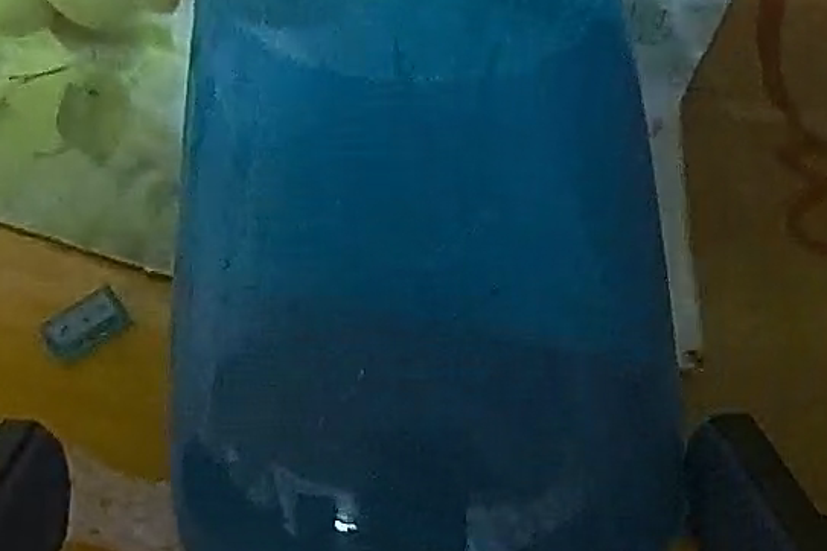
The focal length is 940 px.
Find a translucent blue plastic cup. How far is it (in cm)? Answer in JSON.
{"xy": [421, 300], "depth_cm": 11.0}
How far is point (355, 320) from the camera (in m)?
0.11
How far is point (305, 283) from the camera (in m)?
0.11
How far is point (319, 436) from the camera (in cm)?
10.5
